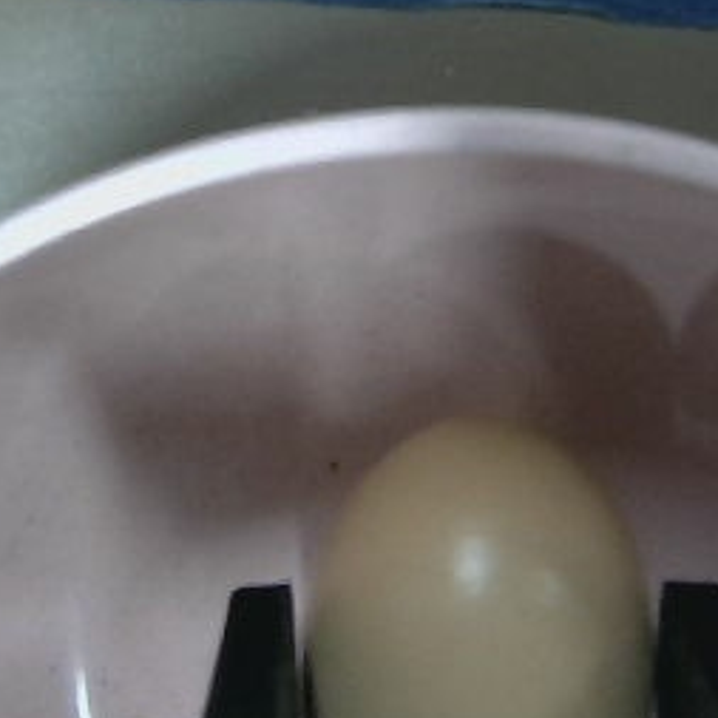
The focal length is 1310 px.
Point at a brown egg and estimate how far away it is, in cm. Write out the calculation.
Position in the image: (478, 645)
Edge pixels: (307, 645), (651, 645)
Span in the image = 651 - 307 = 344 px
Actual span ≈ 3.8 cm
Depth = focal length × actual span / span in the image = 1310 × 3.8 / 344 = 14.5 cm
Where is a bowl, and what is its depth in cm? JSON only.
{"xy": [24, 415], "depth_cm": 15.3}
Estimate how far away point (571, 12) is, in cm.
16.7
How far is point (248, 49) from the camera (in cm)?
16.8
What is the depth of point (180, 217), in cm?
14.7
